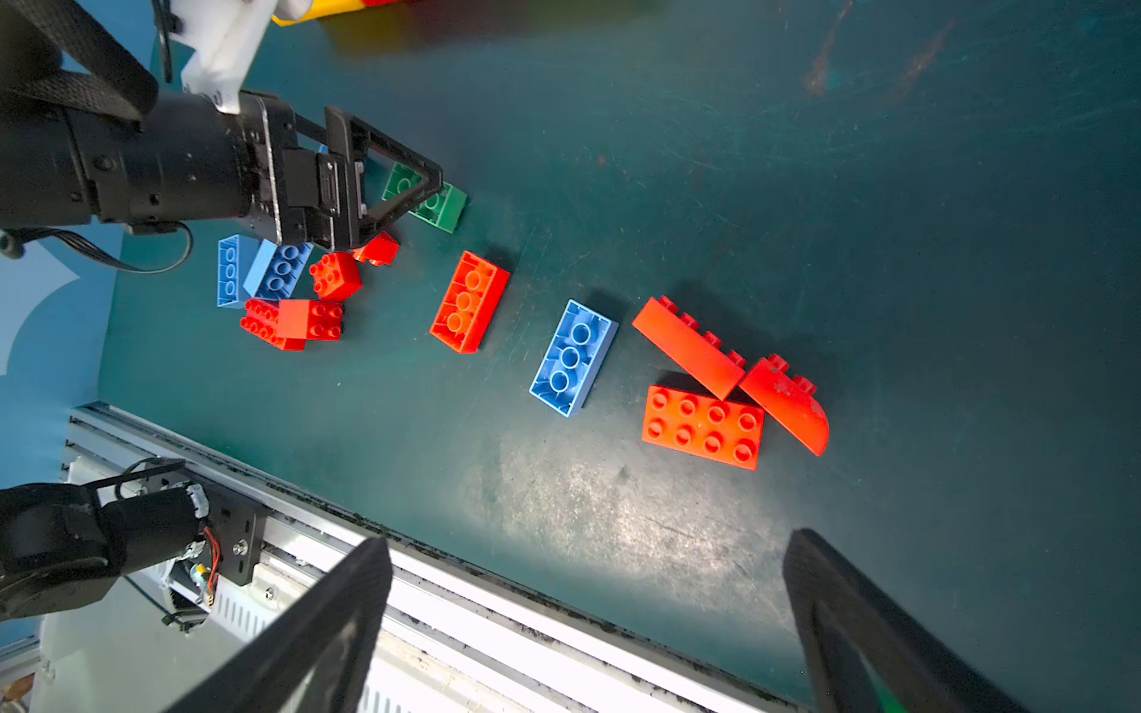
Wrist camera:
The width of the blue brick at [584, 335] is 3.6 cm.
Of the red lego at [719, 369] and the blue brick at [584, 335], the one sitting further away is the blue brick.
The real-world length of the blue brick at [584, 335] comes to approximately 6.4 cm.
